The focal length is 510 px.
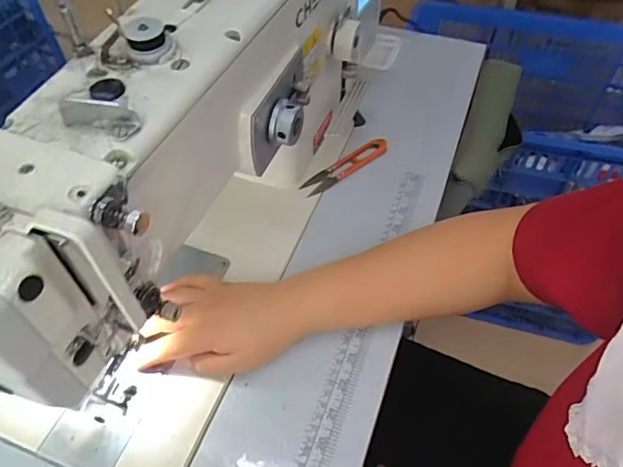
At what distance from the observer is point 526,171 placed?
92.7cm

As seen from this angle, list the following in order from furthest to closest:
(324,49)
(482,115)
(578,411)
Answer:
(482,115) > (324,49) > (578,411)

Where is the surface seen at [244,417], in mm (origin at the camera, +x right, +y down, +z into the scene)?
(-56, 152, 419)

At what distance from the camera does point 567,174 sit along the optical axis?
0.909m

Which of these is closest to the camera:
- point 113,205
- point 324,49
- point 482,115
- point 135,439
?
point 113,205

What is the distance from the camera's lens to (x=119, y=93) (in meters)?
0.308

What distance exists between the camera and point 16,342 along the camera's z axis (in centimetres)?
24.2

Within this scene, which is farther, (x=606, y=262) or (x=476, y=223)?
(x=476, y=223)

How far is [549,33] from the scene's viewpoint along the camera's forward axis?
3.940 feet

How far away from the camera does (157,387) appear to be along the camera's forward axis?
432 mm

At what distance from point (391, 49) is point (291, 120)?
1.358 ft

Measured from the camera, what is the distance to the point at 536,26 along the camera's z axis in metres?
1.205

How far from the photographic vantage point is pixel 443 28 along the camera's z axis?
1127 mm

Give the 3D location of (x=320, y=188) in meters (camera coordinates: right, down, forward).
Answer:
(0.010, -0.051, 0.571)

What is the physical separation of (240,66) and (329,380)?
26.4 cm

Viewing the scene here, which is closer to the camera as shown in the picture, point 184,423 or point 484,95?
point 184,423

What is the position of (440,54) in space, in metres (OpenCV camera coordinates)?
(0.213, -0.295, 0.834)

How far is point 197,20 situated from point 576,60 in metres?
1.162

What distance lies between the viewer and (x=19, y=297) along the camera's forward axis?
0.765 feet

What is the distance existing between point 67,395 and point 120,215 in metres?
0.124

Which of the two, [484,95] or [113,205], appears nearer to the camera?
[113,205]

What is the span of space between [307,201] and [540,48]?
3.058ft

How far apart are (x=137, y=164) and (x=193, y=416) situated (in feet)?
0.762
